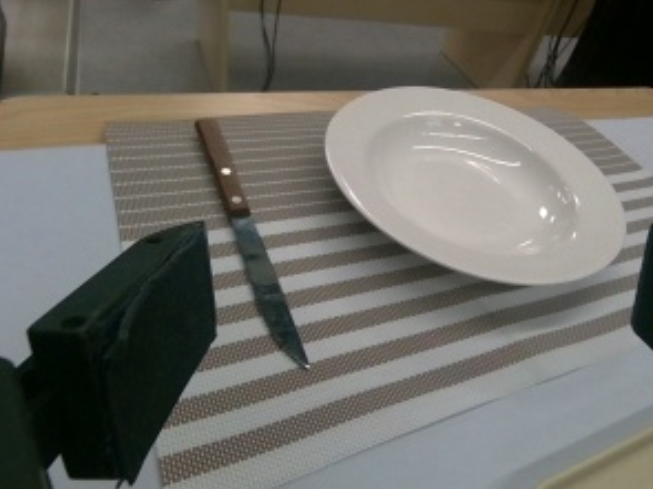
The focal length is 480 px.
Out of point [255, 63] and point [330, 105], which is closer in?
Point [330, 105]
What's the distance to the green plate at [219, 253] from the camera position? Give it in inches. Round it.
Not found
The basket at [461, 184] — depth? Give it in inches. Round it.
Not in this picture
Point to the knife.
[249, 255]
